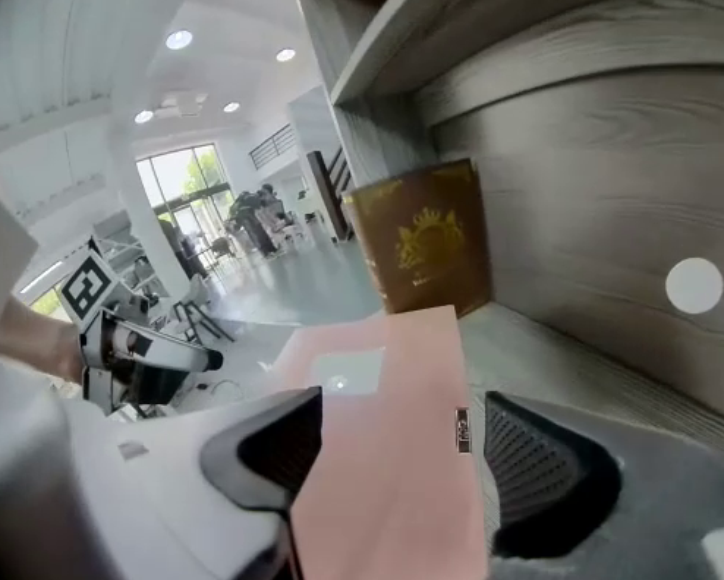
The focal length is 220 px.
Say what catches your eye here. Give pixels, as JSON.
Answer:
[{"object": "pink cover", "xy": [371, 504]}]

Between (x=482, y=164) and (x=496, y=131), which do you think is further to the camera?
(x=482, y=164)

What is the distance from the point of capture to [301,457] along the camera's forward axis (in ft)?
0.291

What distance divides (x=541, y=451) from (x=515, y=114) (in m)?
0.262

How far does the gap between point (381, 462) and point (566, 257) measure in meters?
0.255

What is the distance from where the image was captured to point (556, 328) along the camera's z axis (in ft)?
0.700

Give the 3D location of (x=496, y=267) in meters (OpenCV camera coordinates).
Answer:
(0.191, -0.033, 0.279)

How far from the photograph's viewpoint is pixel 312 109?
2.701m

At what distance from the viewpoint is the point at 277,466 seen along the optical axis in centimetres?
7.3

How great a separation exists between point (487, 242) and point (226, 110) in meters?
6.396

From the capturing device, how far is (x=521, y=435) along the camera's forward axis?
6.7 cm

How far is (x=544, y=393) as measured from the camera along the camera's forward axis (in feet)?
0.544

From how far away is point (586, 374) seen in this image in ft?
0.501

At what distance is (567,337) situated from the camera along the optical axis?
199 millimetres

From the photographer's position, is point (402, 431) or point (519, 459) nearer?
point (519, 459)

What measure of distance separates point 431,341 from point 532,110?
25.0 centimetres

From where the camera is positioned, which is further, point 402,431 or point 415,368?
point 415,368

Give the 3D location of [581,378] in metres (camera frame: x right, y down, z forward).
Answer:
(0.223, 0.096, 0.153)
